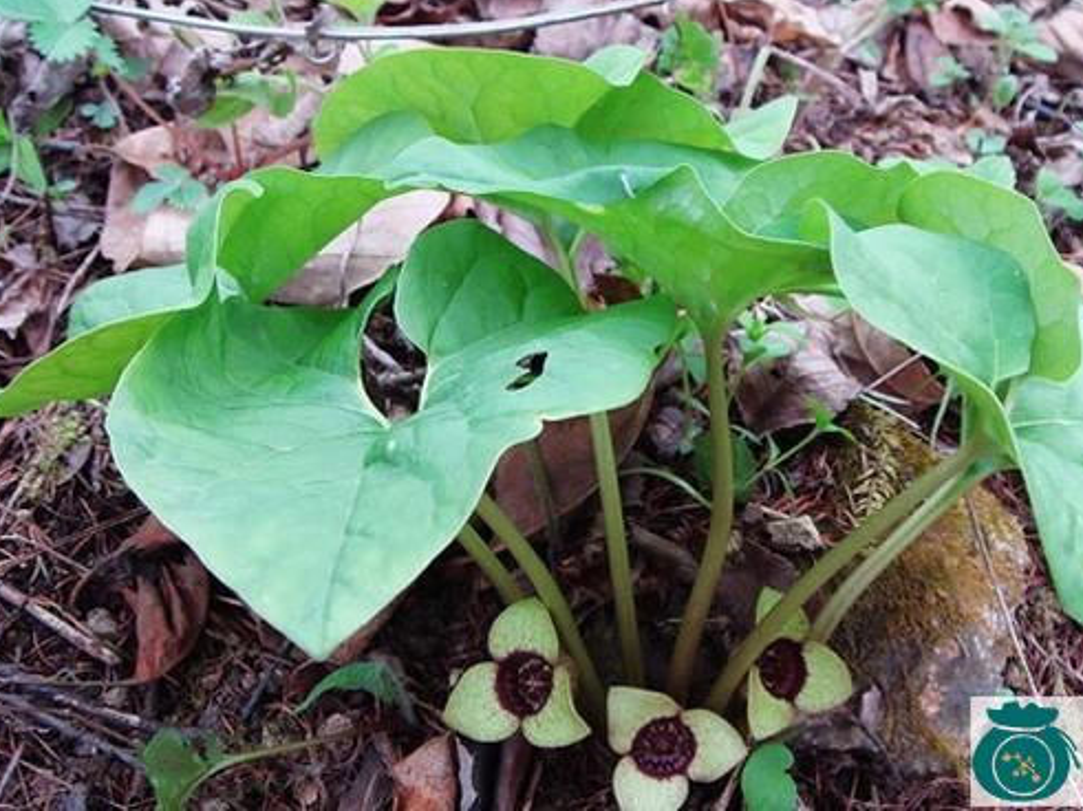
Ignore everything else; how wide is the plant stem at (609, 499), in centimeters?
about 0.5 cm

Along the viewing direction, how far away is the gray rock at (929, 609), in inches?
about 24.5 in

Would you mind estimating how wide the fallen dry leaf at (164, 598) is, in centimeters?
about 2.7 cm

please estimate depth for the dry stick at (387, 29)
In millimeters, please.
about 719 mm

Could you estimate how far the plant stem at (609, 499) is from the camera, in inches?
about 22.6 in

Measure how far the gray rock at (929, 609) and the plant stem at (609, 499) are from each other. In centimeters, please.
about 12.3 cm

